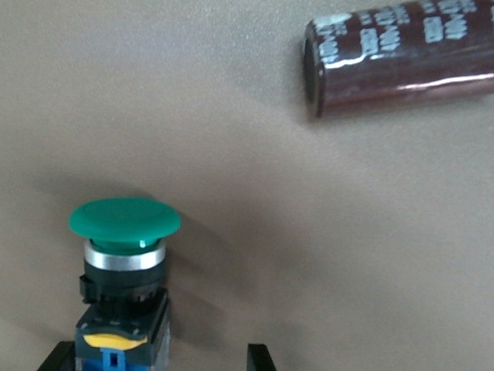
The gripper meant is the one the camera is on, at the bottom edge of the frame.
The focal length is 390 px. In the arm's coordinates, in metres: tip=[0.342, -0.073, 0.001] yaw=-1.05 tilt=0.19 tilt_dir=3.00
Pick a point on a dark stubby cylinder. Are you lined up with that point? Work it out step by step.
Dark stubby cylinder: pixel (437, 47)
Going straight down, the gripper lands at: (165, 361)
Error right in the image ≈ 0.082 m
Error up in the image ≈ 0.117 m
Image right, in the arm's axes = (cos(yaw), sin(yaw)) = (cos(-1.05), sin(-1.05)) = (0.498, -0.867)
Image up, in the arm's axes = (-sin(yaw), cos(yaw)) = (0.867, 0.498)
Move = error right * image right + error up * image up = 0.082 * (0.498, -0.867) + 0.117 * (0.867, 0.498) = (0.142, -0.013) m
Goal = tip + move = (0.342, -0.073) + (0.142, -0.013) = (0.484, -0.086) m
Length of the move = sqrt(0.142^2 + (-0.013)^2) = 0.143 m
Lined up (within 0.02 m)? 0.143 >= 0.02, so no
